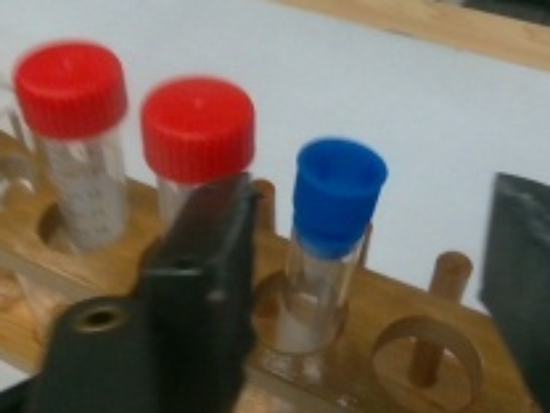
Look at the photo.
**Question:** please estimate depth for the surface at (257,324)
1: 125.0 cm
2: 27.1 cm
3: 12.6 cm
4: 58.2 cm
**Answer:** 3: 12.6 cm

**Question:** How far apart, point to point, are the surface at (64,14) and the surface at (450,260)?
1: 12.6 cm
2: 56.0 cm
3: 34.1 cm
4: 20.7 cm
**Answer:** 3: 34.1 cm

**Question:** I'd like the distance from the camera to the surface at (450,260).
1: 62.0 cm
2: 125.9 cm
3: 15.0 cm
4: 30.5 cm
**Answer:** 3: 15.0 cm

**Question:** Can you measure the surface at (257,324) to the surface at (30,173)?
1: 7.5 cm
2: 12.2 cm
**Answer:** 1: 7.5 cm

